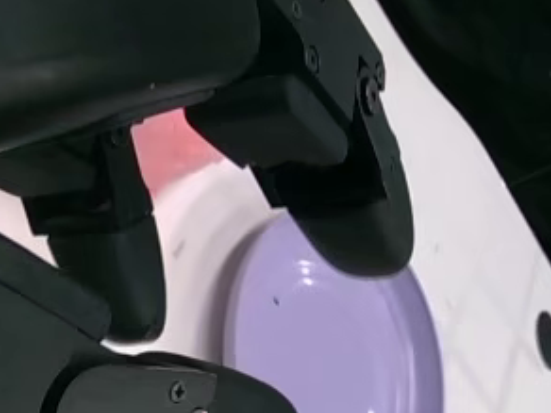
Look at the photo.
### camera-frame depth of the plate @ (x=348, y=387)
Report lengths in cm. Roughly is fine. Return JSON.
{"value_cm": 46}

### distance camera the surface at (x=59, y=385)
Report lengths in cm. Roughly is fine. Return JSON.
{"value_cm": 10}

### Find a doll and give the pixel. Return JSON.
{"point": null}

